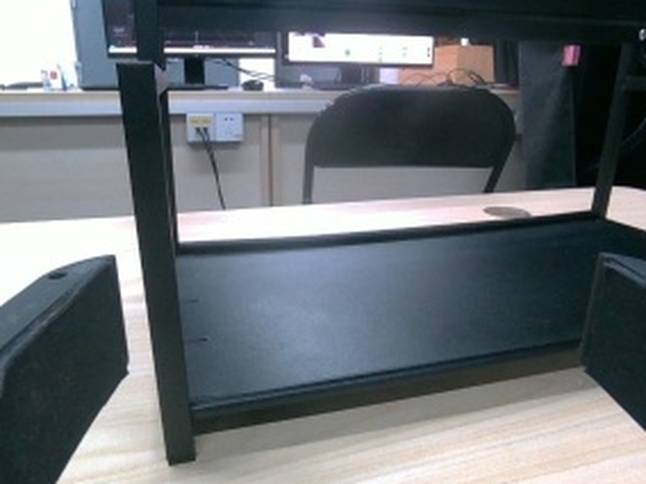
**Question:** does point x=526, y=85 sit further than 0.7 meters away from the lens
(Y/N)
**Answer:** Y

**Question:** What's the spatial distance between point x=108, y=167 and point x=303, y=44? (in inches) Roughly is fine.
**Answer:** 33 inches

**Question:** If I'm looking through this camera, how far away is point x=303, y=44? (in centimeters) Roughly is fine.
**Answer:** 182 centimeters

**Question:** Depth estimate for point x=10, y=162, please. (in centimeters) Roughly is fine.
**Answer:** 132 centimeters

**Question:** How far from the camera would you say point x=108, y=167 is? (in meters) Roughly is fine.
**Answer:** 1.43 meters

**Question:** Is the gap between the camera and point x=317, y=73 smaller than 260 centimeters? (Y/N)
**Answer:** Y

